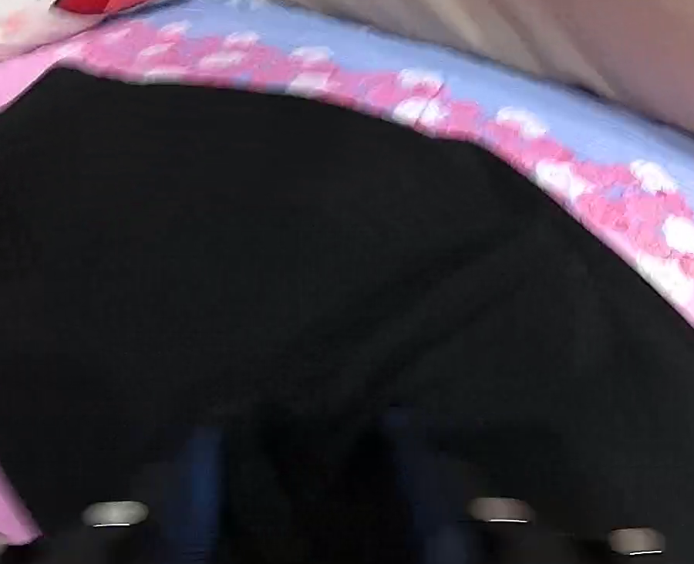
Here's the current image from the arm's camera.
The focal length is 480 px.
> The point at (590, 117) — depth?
34.9 cm, roughly.
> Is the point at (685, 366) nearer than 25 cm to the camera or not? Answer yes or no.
yes
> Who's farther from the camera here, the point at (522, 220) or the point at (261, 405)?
My answer is the point at (522, 220).
